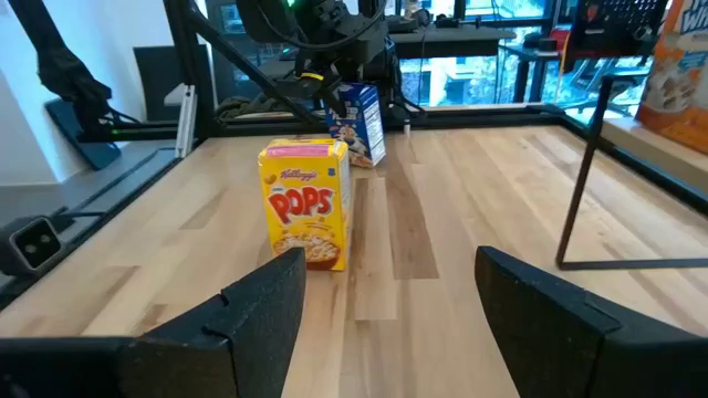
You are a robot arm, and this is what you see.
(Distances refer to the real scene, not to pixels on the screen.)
Q1. Report the point-to-point distance between the point at (186, 226) and the point at (457, 275).
A1. Approximately 33.2 centimetres.

Q2. I want to know how far the point at (684, 238) is from the point at (376, 351).
A2. Approximately 35.9 centimetres.

Q3. how far away is the point at (457, 275) from the camera in this shot
A3. Approximately 34.7 centimetres.

Q4. Judging from the image, how far is the point at (686, 110) from the point at (165, 257)?
A4. Approximately 46.5 centimetres.

Q5. Estimate the camera's range to the point at (165, 257).
A5. Approximately 39.3 centimetres.

